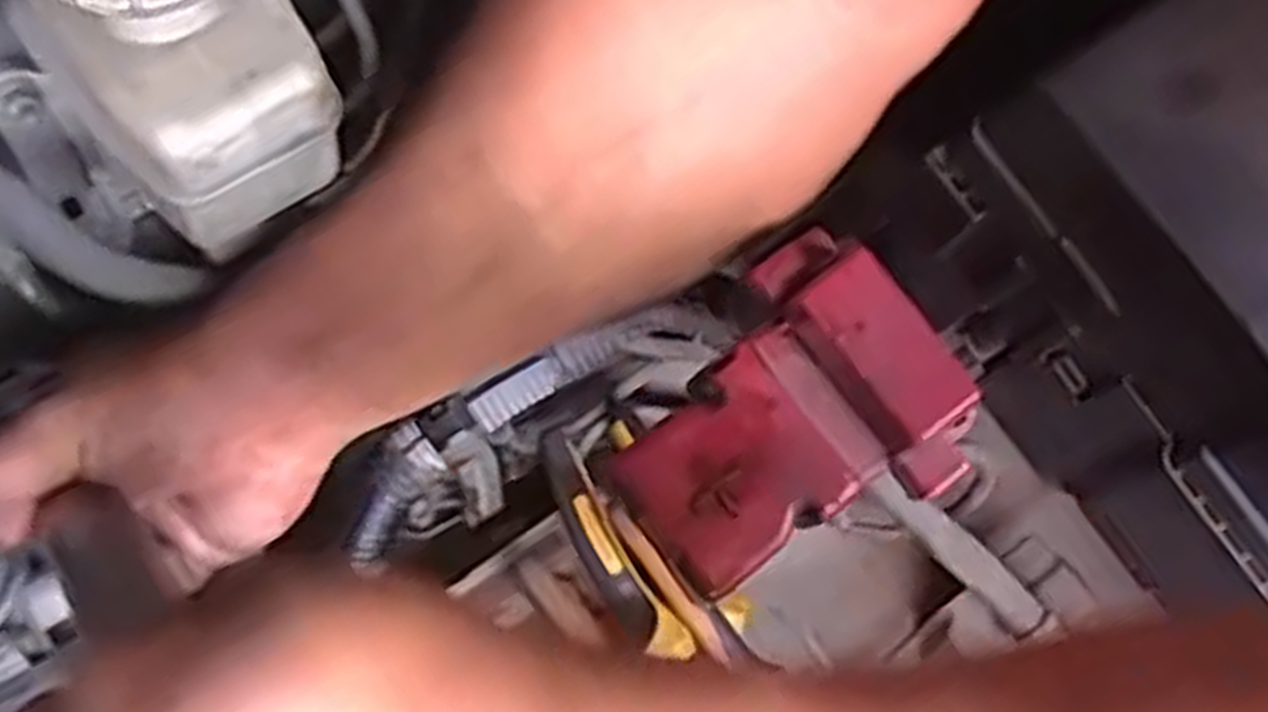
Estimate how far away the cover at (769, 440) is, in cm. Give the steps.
Endpoints: (647, 538), (926, 318)
Actual span ≈ 10.1 cm
Span in the image = √((926 - 647)² + (538 - 318)²) = 355 px
Focal length ≈ 1280 px
Depth = focal length · actual span / span in the image = 1280 · 10.1 / 355 = 36.4 cm
